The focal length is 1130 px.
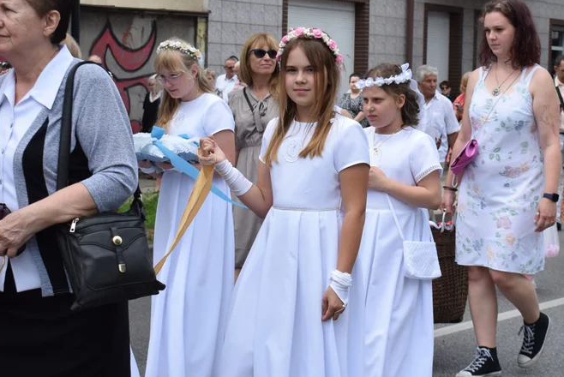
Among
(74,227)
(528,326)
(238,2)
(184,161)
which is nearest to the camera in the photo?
(74,227)

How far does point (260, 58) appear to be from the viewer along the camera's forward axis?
22.1 feet

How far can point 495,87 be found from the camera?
19.9 feet

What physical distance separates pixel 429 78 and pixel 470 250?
6.18m

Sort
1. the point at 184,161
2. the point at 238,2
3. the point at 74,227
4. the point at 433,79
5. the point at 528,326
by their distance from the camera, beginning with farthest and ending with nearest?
1. the point at 238,2
2. the point at 433,79
3. the point at 528,326
4. the point at 184,161
5. the point at 74,227

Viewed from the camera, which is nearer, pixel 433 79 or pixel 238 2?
pixel 433 79

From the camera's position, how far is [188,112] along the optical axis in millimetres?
5950

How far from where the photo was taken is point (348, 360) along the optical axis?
420 centimetres

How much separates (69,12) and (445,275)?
11.8ft

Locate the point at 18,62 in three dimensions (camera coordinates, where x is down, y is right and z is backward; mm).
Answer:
(-371, -772, -3350)

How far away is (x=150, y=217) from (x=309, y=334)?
9.31 m

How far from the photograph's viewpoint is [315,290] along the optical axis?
409 cm

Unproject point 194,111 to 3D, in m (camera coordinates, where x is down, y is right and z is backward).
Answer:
(-0.40, -0.46, -5.93)

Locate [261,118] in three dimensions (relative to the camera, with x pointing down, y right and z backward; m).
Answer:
(-0.41, -0.12, -6.65)

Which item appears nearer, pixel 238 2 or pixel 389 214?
pixel 389 214

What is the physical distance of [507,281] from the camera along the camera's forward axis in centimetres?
609

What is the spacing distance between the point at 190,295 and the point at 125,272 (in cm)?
263

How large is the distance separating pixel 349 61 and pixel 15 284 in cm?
2007

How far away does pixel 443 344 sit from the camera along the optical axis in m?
7.15

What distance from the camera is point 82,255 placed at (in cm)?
313

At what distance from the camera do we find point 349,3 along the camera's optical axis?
22.8 m

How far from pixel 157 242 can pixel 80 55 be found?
3.89 ft

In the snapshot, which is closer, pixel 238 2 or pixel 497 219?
pixel 497 219
